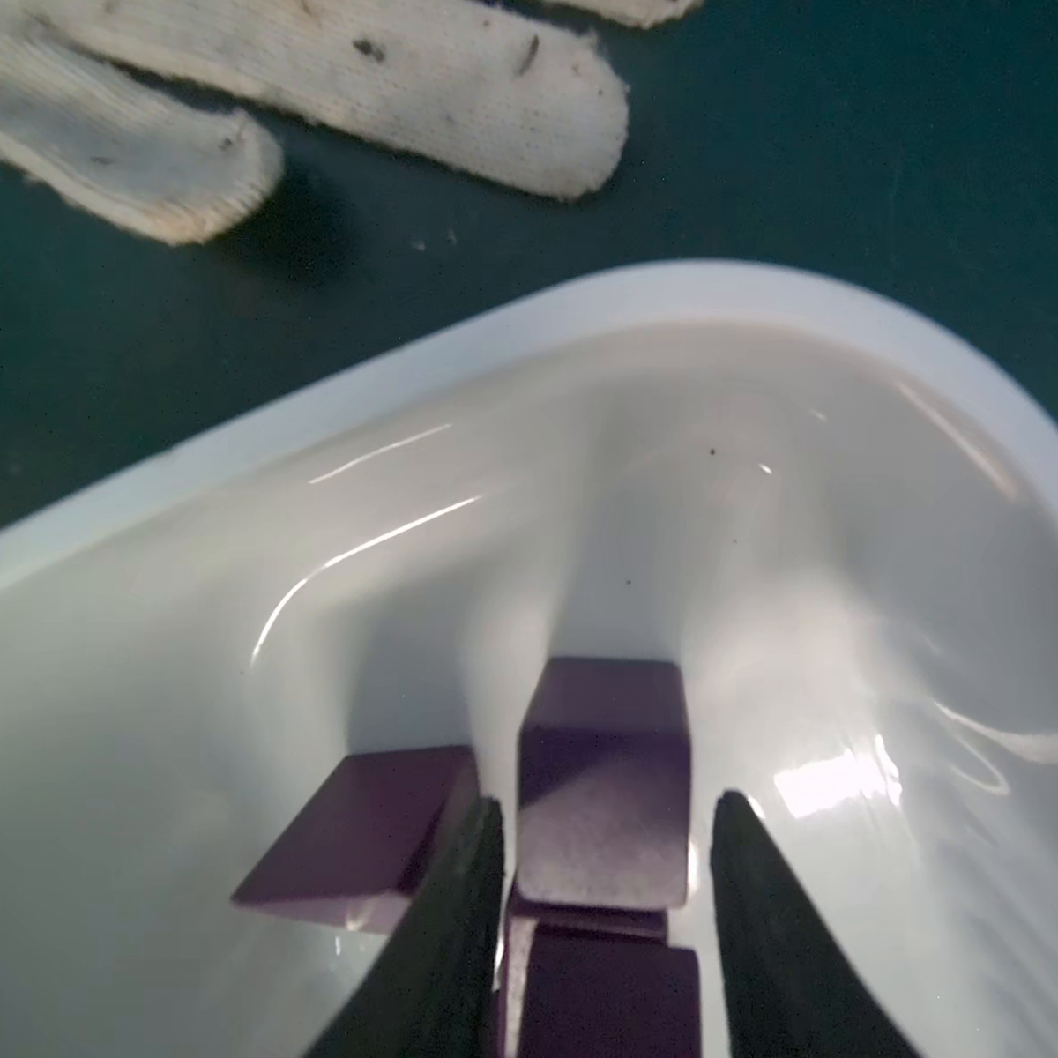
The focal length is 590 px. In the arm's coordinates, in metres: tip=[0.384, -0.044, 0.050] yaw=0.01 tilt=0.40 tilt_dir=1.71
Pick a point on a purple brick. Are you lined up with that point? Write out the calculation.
Purple brick: at (605, 825)
Spot straight below the gripper: (600, 824)
Offset right in the picture ≈ 0.001 m
Offset up in the picture ≈ 0.000 m
Picture right, in the arm's axes = (cos(yaw), sin(yaw)) = (cos(0.01), sin(0.01)) = (1.000, 0.010)
Picture up, in the arm's axes = (-sin(yaw), cos(yaw)) = (-0.010, 1.000)
Move = offset right × picture right + offset up × picture up = 0.001 × (1.000, 0.010) + 0.000 × (-0.010, 1.000) = (0.001, 0.000) m
Goal = tip + move = (0.384, -0.044) + (0.001, 0.000) = (0.385, -0.044) m
Length of the move = √(0.001² + 0.000²) = 0.001 m
Lined up (within 0.02 m)? 0.001 < 0.02, so yes
